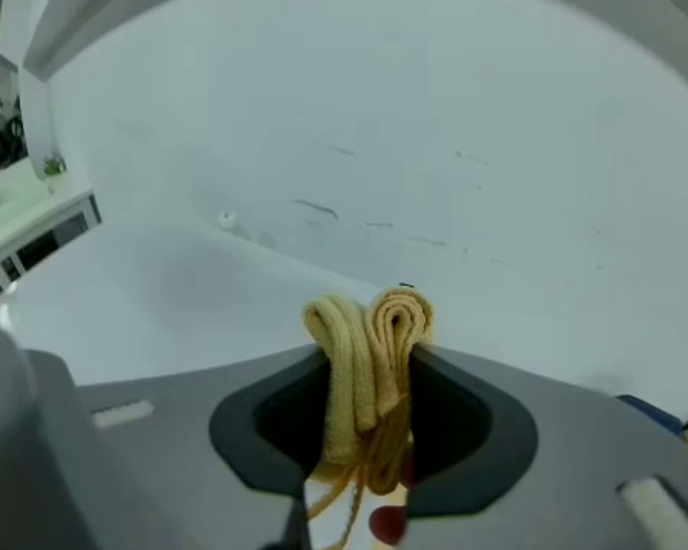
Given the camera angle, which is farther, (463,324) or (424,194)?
(463,324)

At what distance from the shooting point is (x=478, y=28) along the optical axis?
0.13m

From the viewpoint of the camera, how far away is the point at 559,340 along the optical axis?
0.33 m

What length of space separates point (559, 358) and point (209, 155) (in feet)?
2.62

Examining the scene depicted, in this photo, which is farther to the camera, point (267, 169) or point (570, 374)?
point (570, 374)

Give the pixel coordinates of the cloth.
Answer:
(367, 363)

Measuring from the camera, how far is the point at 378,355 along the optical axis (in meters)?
0.09

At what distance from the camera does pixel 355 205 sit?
1.048ft

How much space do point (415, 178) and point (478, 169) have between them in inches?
3.13

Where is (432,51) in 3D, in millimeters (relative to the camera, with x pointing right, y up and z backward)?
(89, 238, -166)

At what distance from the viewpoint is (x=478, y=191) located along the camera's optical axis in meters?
0.24

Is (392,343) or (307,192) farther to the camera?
(307,192)

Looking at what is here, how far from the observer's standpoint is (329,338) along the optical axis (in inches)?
3.87

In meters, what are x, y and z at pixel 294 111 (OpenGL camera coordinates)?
(-0.075, 0.217, -0.266)

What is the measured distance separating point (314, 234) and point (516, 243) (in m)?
0.31

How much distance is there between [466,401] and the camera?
0.218 ft

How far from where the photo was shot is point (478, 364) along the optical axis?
0.08 metres

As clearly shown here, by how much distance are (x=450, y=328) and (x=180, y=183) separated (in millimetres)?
630
